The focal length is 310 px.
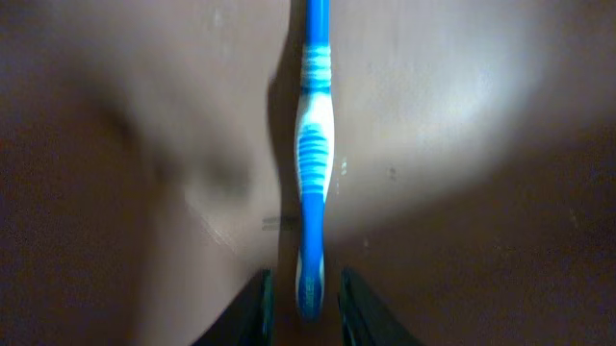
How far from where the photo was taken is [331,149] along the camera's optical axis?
10.3 centimetres

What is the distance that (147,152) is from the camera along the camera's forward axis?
11.9cm

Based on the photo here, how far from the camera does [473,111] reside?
108 mm

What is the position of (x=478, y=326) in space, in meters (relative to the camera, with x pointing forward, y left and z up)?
(0.127, -0.070, -0.062)

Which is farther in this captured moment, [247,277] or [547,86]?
[247,277]

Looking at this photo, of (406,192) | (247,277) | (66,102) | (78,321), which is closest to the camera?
(78,321)

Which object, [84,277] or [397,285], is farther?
[397,285]

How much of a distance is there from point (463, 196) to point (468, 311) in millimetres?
51

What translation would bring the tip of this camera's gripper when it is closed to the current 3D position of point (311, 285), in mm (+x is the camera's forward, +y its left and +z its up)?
(31, -2, -12)

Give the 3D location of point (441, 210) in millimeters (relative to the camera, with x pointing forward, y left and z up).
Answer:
(130, -55, -15)

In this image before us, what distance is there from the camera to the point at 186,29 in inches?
3.84

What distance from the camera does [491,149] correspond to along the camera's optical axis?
115mm

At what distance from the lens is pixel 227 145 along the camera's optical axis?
4.62 inches

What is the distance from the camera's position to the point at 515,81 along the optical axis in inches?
4.02

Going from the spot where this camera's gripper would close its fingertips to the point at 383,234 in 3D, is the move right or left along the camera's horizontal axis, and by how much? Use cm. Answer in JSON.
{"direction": "right", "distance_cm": 3.4}

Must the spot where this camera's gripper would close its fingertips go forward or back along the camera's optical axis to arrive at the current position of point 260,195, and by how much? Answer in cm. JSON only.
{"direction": "forward", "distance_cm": 3.3}

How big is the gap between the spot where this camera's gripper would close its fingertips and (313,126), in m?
0.049

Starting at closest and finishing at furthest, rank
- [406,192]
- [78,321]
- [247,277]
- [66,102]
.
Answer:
[78,321] → [66,102] → [406,192] → [247,277]

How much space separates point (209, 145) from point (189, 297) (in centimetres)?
5.6

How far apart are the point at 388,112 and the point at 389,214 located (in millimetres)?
45

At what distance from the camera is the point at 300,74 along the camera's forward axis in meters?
0.103

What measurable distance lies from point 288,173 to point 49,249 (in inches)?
2.96

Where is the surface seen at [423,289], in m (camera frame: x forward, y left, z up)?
(0.151, -0.056, -0.056)

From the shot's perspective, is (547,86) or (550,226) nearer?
(547,86)

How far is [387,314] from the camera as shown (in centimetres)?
6.5

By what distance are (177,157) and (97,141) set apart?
26 millimetres

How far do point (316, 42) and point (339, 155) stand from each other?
0.138 feet
